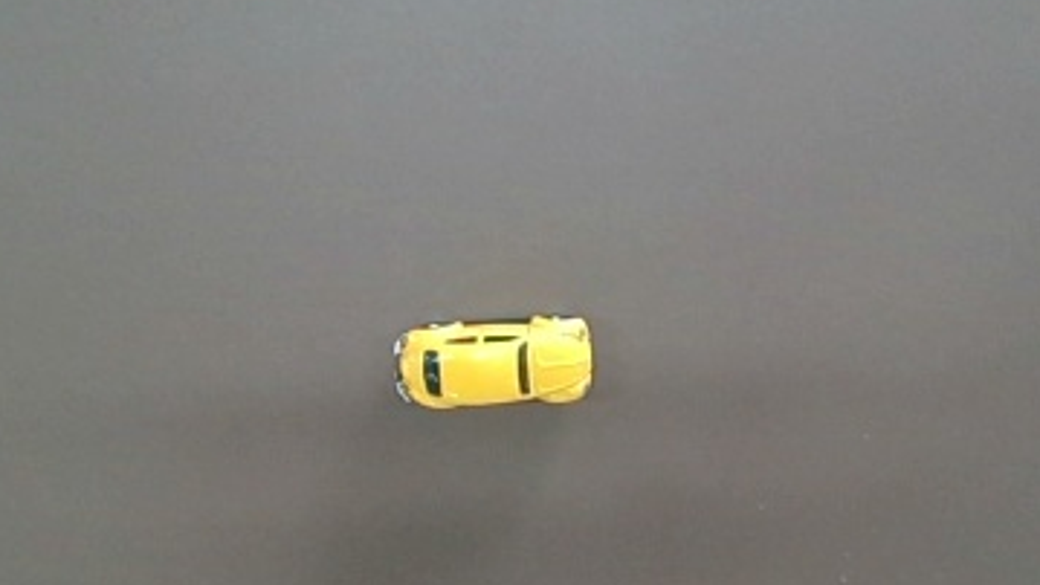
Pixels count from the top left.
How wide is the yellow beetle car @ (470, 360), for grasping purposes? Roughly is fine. 4 cm.
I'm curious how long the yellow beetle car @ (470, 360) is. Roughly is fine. 11 cm.
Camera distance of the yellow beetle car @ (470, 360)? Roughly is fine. 60 cm.
